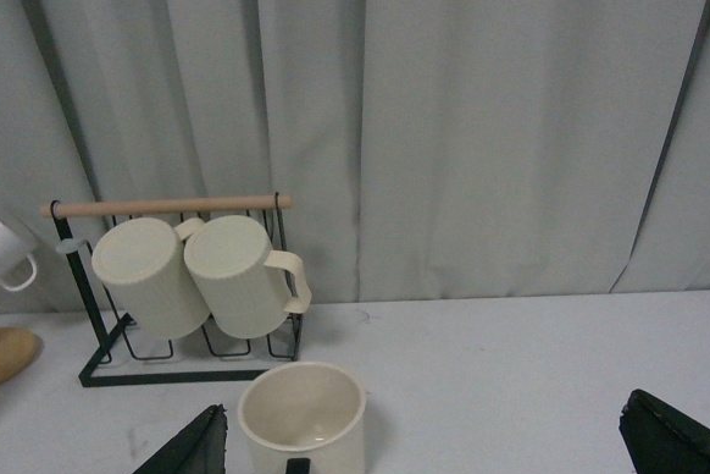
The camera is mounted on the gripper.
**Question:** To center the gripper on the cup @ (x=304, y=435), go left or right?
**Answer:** left

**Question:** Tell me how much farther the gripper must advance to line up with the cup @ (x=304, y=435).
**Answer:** 22.9 cm

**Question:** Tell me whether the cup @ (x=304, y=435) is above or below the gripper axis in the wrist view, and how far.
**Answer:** down 24.3 cm

